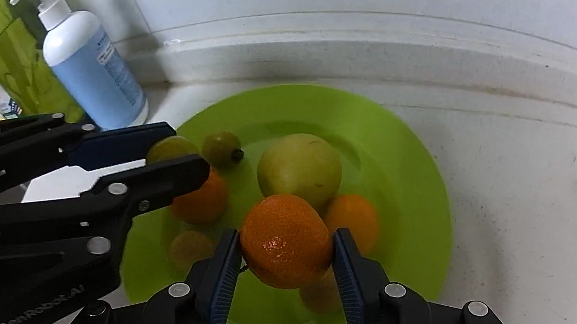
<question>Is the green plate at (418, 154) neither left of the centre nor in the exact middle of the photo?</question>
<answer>Yes</answer>
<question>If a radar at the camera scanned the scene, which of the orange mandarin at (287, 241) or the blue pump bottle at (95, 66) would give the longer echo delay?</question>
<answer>The blue pump bottle</answer>
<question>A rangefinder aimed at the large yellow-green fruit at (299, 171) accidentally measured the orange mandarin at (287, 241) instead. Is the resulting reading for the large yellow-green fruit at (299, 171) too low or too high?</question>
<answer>Too low</answer>
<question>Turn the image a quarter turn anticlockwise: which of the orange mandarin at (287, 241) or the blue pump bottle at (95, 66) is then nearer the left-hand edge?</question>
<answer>The blue pump bottle</answer>
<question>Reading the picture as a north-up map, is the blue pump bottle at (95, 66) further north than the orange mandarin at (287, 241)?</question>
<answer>Yes</answer>
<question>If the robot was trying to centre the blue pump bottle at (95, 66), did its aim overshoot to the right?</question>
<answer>Yes</answer>
